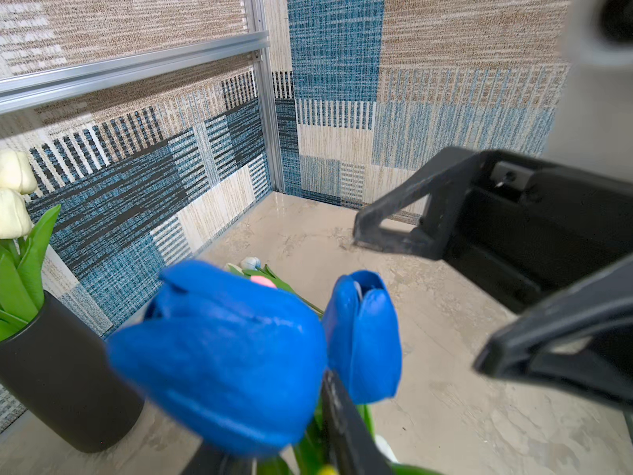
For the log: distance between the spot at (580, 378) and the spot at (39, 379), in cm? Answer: That's roughly 40.7 cm.
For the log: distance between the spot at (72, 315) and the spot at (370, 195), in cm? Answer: That's roughly 67.2 cm.
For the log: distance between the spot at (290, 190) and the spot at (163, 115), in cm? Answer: That's roughly 44.9 cm.
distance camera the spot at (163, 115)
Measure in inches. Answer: Depth: 19.0 in.
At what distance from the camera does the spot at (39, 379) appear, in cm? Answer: 24.4 cm from the camera.
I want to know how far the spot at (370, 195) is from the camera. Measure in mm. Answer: 761 mm from the camera.
